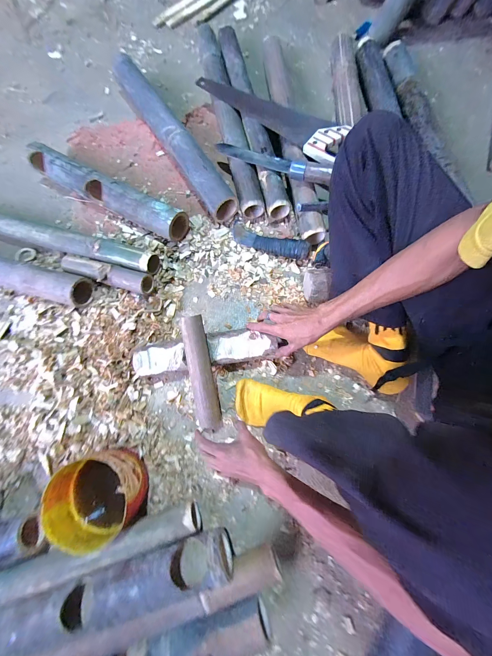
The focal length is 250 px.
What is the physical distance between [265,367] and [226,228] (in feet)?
1.202

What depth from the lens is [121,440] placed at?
52.3 centimetres

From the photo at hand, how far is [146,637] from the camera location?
1.390 ft

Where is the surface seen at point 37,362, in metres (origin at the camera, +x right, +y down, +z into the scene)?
(-0.462, 0.076, 0.549)

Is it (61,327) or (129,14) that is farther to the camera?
(129,14)

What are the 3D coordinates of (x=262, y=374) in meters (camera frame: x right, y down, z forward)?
(0.038, 0.106, 0.564)

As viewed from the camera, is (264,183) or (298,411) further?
(264,183)

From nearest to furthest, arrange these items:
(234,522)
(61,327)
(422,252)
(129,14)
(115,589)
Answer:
(422,252)
(115,589)
(234,522)
(61,327)
(129,14)

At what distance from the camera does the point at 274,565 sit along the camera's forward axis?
1.479 feet

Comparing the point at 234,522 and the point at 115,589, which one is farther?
the point at 234,522

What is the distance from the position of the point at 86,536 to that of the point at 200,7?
146.7 centimetres

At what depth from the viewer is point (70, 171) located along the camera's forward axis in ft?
2.010

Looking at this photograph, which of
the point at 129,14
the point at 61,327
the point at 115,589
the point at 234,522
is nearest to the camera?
the point at 115,589

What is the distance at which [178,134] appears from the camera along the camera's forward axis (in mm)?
609

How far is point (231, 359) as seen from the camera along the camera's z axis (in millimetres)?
520

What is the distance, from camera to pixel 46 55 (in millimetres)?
824

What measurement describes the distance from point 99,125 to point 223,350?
2.596 feet

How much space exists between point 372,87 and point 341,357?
0.721m

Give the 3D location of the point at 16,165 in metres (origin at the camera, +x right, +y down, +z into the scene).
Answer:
(-0.678, -0.479, 0.732)

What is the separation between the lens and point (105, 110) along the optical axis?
2.463 feet

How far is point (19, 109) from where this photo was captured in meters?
0.761

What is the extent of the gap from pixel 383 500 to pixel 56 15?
5.131ft

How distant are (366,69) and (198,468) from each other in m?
1.082
